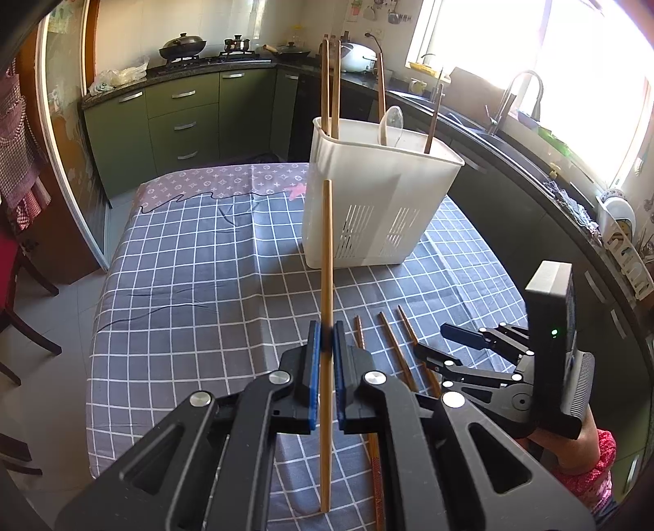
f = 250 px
The point at <326, 143> is how far from the camera? Tell me briefly.
That's 0.173 metres.
Please estimate how far the point at <187, 141> lies from the point at <326, 143>. Tell me briefly.
Roughly 1.620 metres.
Looking at this photo, would you say the point at <187, 141> is nearer to the camera than the point at <417, 221>? (yes/no)
no
Would the point at <141, 114> be farther from the viewpoint than the point at <323, 158>? (yes/no)
yes
